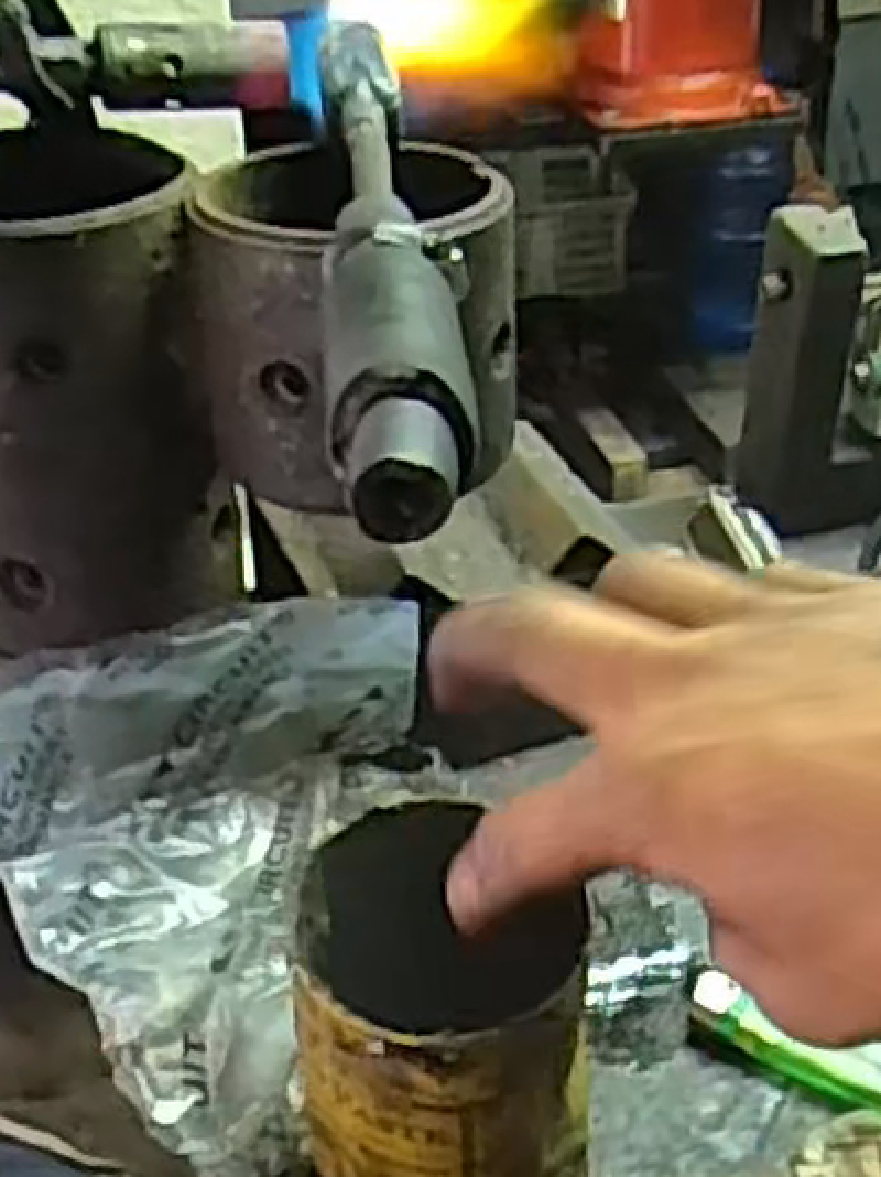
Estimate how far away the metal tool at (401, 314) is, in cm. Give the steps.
Edges: (365, 24), (391, 544)
True size parallel to the image plane ~ 12.8 cm
Size in the image = sqrt((391 - 365)**2 + (544 - 24)**2) = 521 px
Focal length ~ 1570 px
Depth = focal length * true size / size in the image = 1570 * 12.8 / 521 = 38.6 cm
